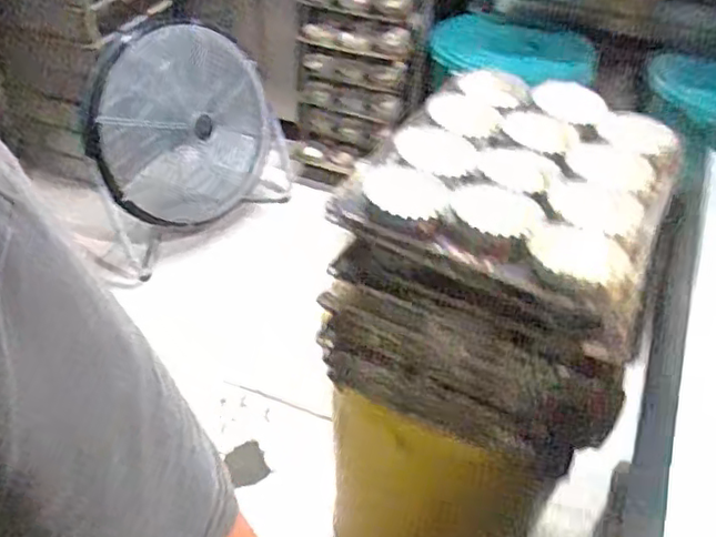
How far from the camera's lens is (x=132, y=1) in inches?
66.14

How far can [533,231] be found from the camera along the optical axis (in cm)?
70.6

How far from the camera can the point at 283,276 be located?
219.2cm

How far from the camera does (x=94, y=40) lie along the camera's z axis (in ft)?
5.233

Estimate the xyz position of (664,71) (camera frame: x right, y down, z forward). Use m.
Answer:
(0.752, -0.484, 1.675)

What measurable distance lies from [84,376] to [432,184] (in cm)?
61.2

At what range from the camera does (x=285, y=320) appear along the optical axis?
2235 millimetres

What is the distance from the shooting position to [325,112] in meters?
1.901

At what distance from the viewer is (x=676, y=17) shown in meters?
1.616

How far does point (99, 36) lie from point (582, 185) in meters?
1.272

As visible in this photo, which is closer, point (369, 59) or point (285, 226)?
point (369, 59)

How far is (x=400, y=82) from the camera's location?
1783 mm

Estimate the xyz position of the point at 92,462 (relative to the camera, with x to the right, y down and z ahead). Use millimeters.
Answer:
(-83, 60, 209)

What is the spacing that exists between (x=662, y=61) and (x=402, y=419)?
127.2 cm

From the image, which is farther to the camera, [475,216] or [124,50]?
[124,50]

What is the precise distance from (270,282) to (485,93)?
4.525 ft

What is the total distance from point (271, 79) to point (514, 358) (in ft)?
4.720

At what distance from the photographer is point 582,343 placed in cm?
69.6

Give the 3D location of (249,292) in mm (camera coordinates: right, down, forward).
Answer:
(-362, 79, 2233)

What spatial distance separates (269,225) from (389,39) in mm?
738

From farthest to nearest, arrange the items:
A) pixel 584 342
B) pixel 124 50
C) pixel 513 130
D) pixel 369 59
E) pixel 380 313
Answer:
pixel 369 59
pixel 124 50
pixel 513 130
pixel 380 313
pixel 584 342

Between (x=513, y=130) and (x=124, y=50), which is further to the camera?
(x=124, y=50)

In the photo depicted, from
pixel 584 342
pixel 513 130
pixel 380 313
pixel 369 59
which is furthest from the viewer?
pixel 369 59
